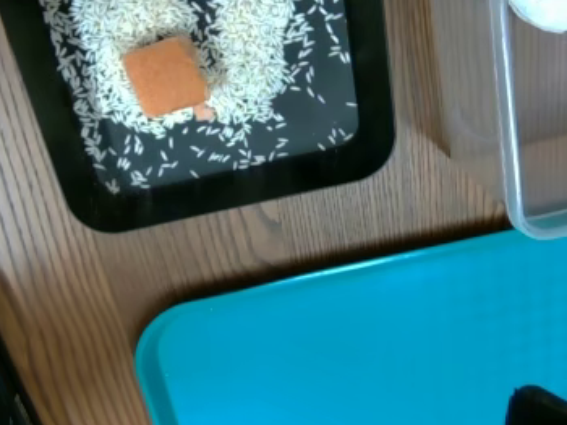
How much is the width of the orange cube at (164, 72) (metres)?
Just about 0.036 metres.
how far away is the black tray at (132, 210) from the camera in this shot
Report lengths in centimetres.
About 32.5 centimetres.
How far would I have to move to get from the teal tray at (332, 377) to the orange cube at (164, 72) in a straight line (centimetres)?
I'd say 25.1 centimetres.
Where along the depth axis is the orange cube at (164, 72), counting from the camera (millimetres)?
It's roughly 280 millimetres from the lens.
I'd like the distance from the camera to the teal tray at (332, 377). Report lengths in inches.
15.6 inches from the camera.
